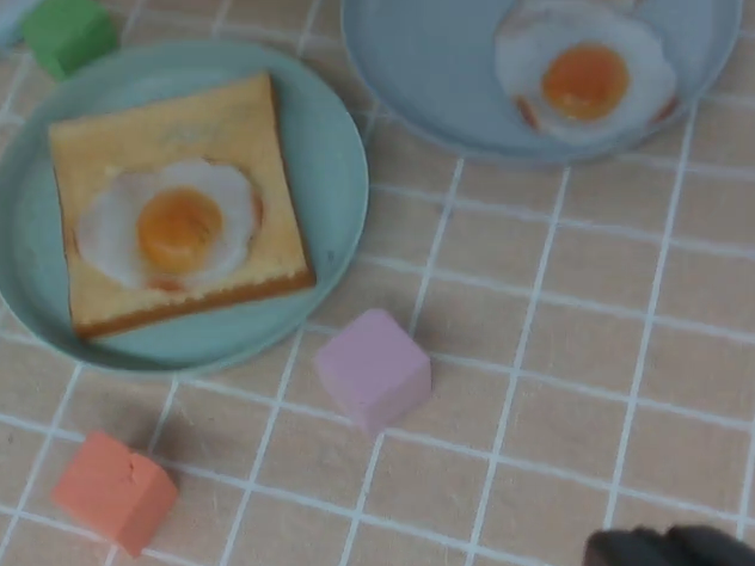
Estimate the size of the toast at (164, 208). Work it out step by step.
Real size ~ 10.9 cm
Opposite edges: (64, 232), (287, 180)
Size in the image = sqrt((287 - 64)**2 + (232 - 180)**2) = 229 px
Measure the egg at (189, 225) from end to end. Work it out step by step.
Real size ~ 8.7 cm
Opposite edges: (77, 225), (258, 225)
Size in the image = 258 - 77 = 181 px
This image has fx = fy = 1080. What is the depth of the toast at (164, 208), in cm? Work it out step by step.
Depth = focal length * real size / size in the image = 1080 * 10.9 / 229 = 51.4 cm
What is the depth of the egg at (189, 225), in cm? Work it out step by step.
Depth = focal length * real size / size in the image = 1080 * 8.7 / 181 = 51.9 cm
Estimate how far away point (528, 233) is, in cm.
49.6
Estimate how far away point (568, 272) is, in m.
0.48
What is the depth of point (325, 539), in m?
0.45
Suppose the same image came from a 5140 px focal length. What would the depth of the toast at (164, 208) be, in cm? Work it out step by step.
Depth = focal length * real size / size in the image = 5140 * 10.9 / 229 = 244.7 cm
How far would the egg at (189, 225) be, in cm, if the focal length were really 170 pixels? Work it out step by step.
Depth = focal length * real size / size in the image = 170 * 8.7 / 181 = 8.2 cm
